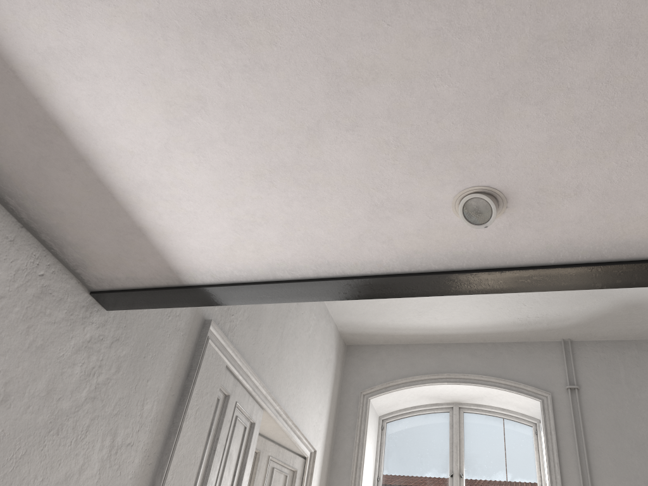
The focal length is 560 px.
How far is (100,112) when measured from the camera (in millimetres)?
1803

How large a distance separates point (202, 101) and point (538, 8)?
3.17 feet

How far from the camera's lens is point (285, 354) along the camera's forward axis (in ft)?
16.3

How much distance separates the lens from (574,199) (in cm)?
181

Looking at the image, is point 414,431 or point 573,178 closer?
point 573,178

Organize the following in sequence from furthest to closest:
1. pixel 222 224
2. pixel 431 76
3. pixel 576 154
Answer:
pixel 222 224, pixel 576 154, pixel 431 76

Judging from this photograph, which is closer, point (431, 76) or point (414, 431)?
point (431, 76)

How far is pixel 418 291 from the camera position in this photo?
90.5 inches

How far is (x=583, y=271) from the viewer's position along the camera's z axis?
2.06 meters

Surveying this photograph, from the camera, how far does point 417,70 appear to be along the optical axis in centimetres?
152

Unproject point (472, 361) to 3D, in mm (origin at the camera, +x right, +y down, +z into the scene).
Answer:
(1645, 1262, 6223)

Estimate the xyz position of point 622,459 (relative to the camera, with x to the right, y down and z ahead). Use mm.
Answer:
(2760, 1954, 5191)

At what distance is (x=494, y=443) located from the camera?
6.10 metres

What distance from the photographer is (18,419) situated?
7.48 feet

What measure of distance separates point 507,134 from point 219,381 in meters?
2.82

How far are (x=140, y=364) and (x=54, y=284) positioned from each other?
748mm

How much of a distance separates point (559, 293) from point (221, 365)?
3394 millimetres

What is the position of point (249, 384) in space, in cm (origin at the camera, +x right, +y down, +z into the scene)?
(-57, 104, 427)

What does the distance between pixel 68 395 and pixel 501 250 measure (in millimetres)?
1985

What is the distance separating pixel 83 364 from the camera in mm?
2643

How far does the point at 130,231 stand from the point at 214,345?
167cm

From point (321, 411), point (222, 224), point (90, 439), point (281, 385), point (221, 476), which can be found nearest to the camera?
point (222, 224)

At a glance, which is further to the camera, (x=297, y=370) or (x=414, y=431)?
(x=414, y=431)
